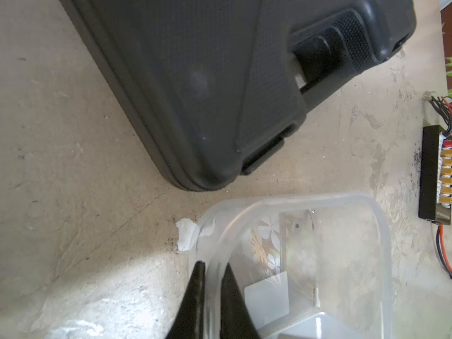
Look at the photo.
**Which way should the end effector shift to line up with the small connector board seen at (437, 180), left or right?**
Right

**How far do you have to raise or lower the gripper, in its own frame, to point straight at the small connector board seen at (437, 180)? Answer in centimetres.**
Down by 5.9 cm

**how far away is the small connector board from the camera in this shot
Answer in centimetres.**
28.7 cm

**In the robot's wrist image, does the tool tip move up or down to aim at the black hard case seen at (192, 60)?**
Up

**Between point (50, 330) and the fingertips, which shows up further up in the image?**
The fingertips

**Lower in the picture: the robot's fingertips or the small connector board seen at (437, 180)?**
The robot's fingertips

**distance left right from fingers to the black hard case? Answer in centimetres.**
Left by 0.8 cm

